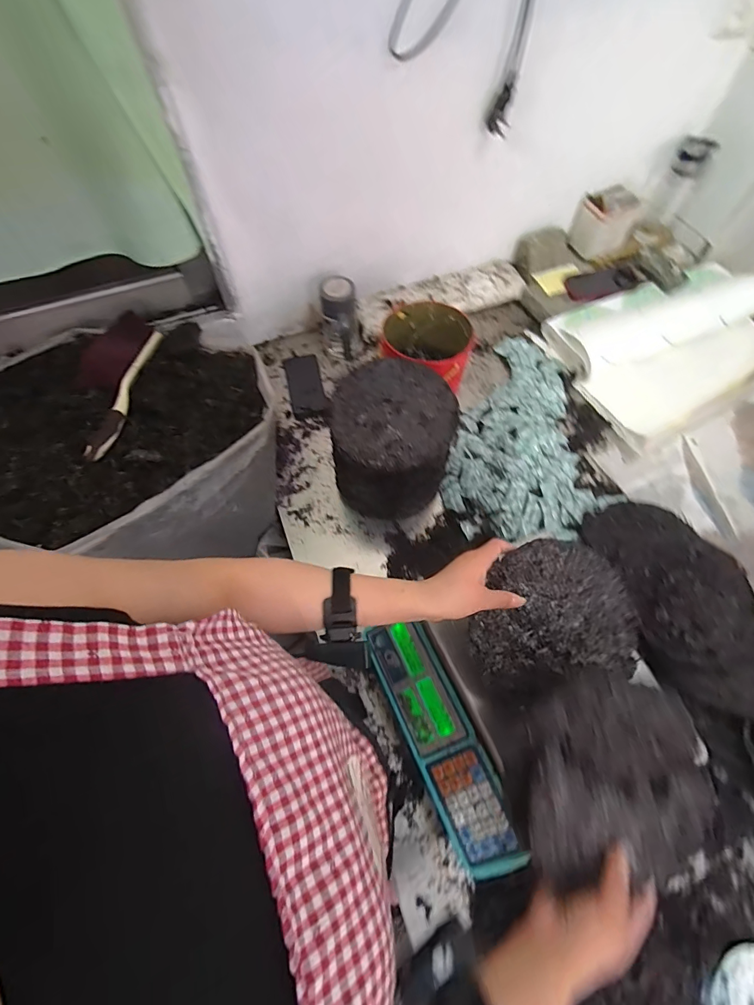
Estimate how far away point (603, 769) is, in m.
0.399
